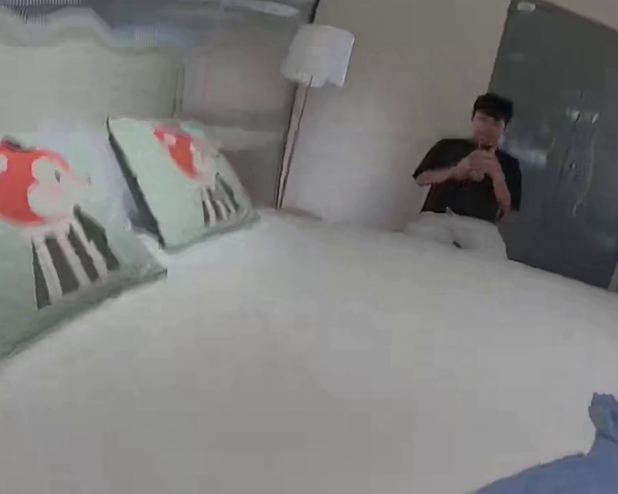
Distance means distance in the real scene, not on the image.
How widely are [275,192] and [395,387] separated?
247.6cm

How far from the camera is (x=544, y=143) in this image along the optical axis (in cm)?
247.8

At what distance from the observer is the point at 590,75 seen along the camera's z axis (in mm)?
2243

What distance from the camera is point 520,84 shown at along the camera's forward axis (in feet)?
8.029

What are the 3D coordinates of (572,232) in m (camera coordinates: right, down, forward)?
(2.045, -0.223, 2.536)

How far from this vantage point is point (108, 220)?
667 mm

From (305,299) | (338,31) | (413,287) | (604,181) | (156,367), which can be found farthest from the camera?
(604,181)

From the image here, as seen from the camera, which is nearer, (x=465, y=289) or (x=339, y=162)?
(x=465, y=289)

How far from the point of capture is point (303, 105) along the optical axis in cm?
291.1

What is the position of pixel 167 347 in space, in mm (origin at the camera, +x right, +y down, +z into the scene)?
(-210, 132, 525)

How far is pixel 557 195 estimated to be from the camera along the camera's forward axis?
252.4 centimetres

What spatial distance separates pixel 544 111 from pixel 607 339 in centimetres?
235.9

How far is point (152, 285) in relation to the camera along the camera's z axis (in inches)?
28.46

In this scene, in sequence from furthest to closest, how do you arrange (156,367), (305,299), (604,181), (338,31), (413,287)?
(604,181), (338,31), (413,287), (305,299), (156,367)

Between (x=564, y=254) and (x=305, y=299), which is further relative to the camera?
(x=564, y=254)

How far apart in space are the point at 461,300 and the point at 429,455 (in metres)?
0.532

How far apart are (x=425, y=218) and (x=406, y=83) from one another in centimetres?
152.1

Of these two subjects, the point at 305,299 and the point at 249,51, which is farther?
the point at 249,51

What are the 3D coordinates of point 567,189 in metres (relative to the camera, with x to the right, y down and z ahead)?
(1.928, -0.557, 2.485)

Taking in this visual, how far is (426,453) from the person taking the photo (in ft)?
1.166

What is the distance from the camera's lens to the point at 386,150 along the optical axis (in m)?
2.807

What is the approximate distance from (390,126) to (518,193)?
1272mm

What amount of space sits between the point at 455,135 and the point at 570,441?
2.621 meters
